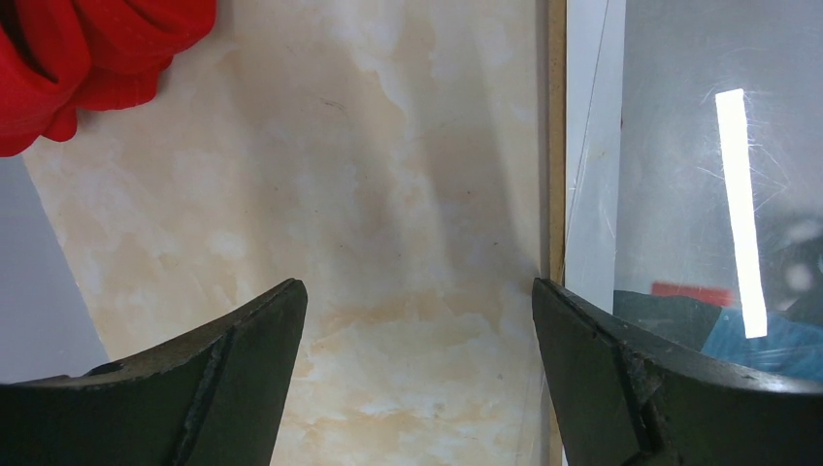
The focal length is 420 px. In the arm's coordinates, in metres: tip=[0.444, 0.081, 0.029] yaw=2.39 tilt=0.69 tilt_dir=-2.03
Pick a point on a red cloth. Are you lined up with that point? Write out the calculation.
Red cloth: at (86, 49)
Where the gripper would land if it went straight down: (424, 278)
Gap right in the picture ≈ -0.082 m
Gap up in the picture ≈ 0.075 m
Picture right, in the arm's axes = (cos(yaw), sin(yaw)) = (cos(2.39), sin(2.39)) = (-0.731, 0.683)
Picture up, in the arm's axes = (-sin(yaw), cos(yaw)) = (-0.683, -0.731)
Move = gap right × picture right + gap up × picture up = -0.082 × (-0.731, 0.683) + 0.075 × (-0.683, -0.731) = (0.009, -0.111) m
Goal = tip + move = (0.444, 0.081) + (0.009, -0.111) = (0.453, -0.030) m
Distance to move = √(0.009² + (-0.111)²) = 0.111 m
Lined up (within 0.02 m)? 0.111 ≥ 0.02, so no
